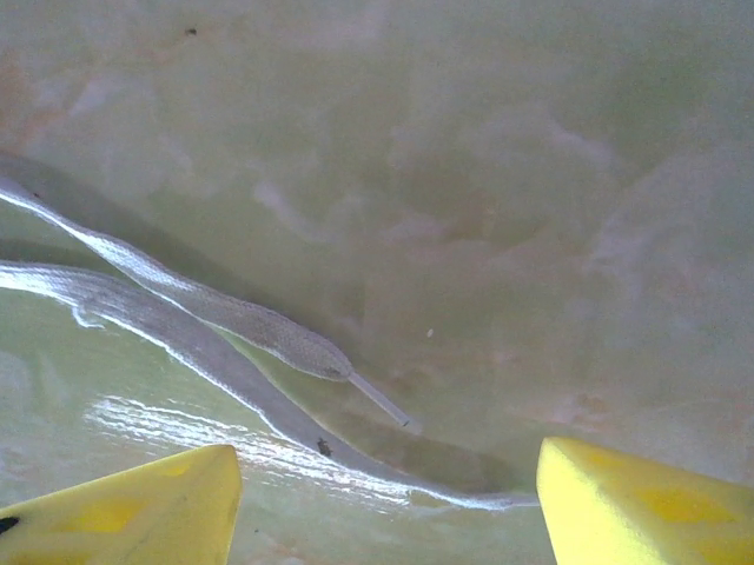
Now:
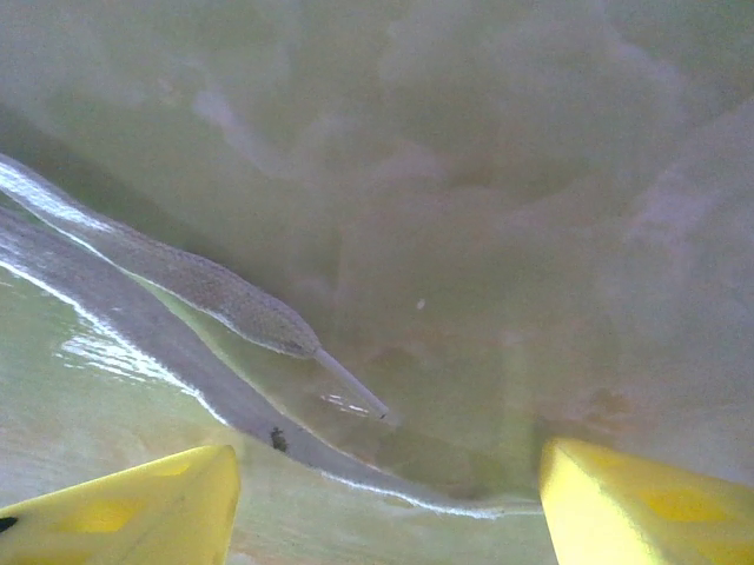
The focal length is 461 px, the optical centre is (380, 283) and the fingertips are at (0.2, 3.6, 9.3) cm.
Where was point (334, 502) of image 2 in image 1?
[370, 505]
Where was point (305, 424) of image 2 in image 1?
[343, 437]
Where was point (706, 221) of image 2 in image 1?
[644, 255]
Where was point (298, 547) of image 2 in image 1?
[341, 550]
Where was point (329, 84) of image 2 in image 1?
[350, 172]
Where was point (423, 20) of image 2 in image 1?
[416, 124]
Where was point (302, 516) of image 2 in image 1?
[343, 519]
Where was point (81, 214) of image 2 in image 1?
[172, 278]
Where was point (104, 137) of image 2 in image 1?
[189, 221]
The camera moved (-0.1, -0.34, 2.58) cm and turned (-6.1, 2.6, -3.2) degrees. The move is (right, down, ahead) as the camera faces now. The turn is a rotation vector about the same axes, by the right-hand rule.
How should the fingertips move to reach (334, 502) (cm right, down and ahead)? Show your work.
Same point in image 1: (370, 505)
Lens distortion: small
Without the rotation = (370, 505) rotated by (6.1, -2.6, 3.2) degrees = (339, 446)
Shift in y = 446 - 502 = -56 px
Pixels from centre = 446 - 283 = 163 px
Depth = (focal length * move down - pixels from centre * move ahead) / shift = (461 * (-0.34) - 163 * 2.58) / (-56) = (-156.74 - 420.54) / (-56) = -577.28 / (-56) = 10.3 cm
Right of the camera = (x - centre x) * depth / focal length = (334 - 380) * 10.3 / 461 = -1.0 cm
Down from the camera = (y - centre y) * depth / focal length = (502 - 283) * 10.3 / 461 = 4.9 cm
Offset = (right, down, depth) - fingertips = (-1.0, 4.9, 10.3) - (0.2, 3.6, 9.3) = (-1.2, 1.3, 1.0) cm
Between the fingers? maybe
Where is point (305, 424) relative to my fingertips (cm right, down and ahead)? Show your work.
Same point in image 1: (343, 437)
Lens distortion: small
Without the rotation = (343, 437) rotated by (6.1, -2.6, 3.2) degrees = (316, 382)
Shift in y = 382 - 424 = -42 px
Pixels from centre = 382 - 283 = 99 px
Depth = (focal length * move down - pixels from centre * move ahead) / shift = (461 * (-0.34) - 99 * 2.58) / (-42) = (-156.74 - 255.42) / (-42) = -412.16 / (-42) = 9.8 cm
Right of the camera = (x - centre x) * depth / focal length = (305 - 380) * 9.8 / 461 = -1.6 cm
Down from the camera = (y - centre y) * depth / focal length = (424 - 283) * 9.8 / 461 = 3.0 cm
Offset = (right, down, depth) - fingertips = (-1.6, 3.0, 9.8) - (0.2, 3.6, 9.3) = (-1.8, -0.6, 0.5) cm
Between the fingers? maybe
